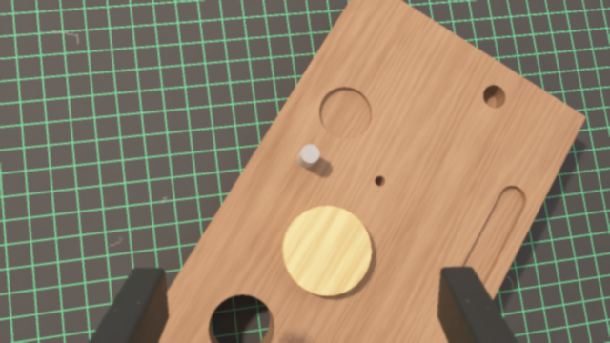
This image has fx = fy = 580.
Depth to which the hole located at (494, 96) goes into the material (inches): 0.4 inches
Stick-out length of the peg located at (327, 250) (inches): 0.3 inches
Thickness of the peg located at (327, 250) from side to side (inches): 1.6 inches
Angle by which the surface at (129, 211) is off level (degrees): 0 degrees
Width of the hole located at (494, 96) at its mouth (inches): 0.5 inches
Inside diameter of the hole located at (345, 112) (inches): 1.0 inches
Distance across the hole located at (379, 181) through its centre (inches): 0.2 inches
